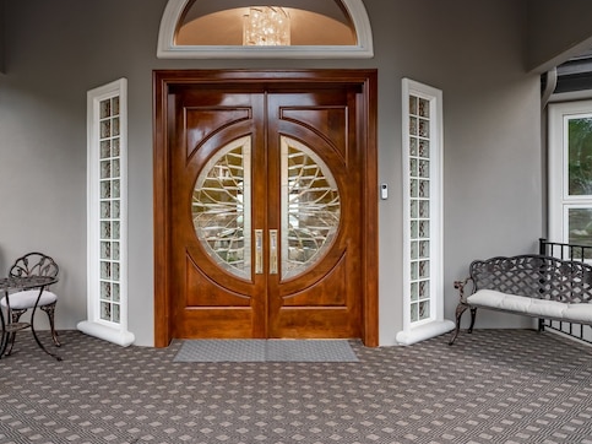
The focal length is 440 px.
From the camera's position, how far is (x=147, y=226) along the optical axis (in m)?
3.90

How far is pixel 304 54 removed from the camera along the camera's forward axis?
392 centimetres

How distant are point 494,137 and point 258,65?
7.90 feet

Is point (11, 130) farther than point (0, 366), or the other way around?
point (11, 130)

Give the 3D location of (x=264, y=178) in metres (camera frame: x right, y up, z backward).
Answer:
(-0.30, 0.41, -4.15)

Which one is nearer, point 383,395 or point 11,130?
point 383,395

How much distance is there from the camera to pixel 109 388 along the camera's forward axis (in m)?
3.01

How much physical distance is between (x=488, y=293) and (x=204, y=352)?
2547 millimetres

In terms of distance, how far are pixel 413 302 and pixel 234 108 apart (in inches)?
97.0

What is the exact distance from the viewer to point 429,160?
4.35m

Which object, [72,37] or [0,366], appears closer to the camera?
[0,366]

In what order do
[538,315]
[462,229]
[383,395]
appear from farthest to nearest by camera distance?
[462,229]
[538,315]
[383,395]

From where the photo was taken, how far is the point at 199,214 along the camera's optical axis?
4.17 meters

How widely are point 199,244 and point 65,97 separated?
1.95 m

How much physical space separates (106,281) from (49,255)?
669 millimetres

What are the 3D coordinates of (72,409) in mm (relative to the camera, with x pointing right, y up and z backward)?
(-1392, -1165, -2696)

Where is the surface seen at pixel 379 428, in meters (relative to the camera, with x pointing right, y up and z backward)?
(0.47, -1.17, -2.57)

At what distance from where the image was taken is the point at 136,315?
3905 millimetres

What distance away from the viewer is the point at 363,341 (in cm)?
410

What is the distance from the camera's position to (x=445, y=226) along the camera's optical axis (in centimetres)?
442

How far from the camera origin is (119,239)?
13.0ft

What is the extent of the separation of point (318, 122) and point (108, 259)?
7.78 ft

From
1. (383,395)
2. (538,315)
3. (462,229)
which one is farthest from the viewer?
(462,229)
